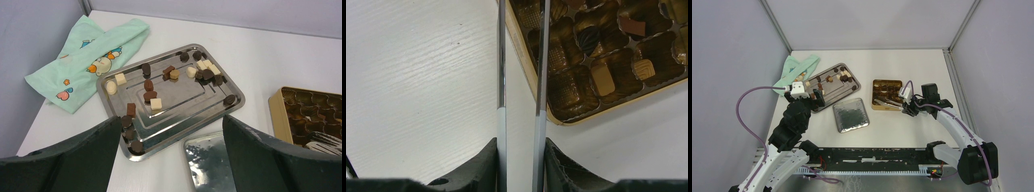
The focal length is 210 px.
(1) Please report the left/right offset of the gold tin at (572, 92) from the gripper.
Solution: Right 5.4 cm
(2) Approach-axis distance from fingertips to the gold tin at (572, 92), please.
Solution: 8.4 cm
